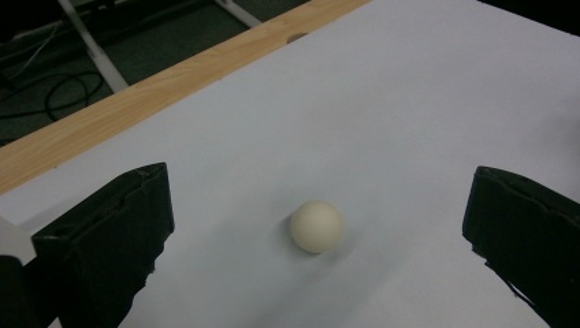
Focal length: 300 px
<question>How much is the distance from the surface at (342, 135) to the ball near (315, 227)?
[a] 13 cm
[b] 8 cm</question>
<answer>a</answer>
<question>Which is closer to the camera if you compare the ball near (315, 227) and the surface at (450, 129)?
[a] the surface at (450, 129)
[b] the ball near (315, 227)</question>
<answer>b</answer>
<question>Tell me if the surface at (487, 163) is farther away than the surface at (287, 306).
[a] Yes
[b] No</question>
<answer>a</answer>
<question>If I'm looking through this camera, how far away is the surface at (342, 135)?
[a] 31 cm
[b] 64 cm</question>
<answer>a</answer>
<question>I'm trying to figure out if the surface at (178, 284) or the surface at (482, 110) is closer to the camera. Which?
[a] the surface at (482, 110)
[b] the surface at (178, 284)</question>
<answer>b</answer>
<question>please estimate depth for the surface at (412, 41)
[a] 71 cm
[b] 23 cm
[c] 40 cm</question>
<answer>c</answer>
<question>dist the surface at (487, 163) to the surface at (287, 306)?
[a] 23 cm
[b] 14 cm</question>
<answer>a</answer>
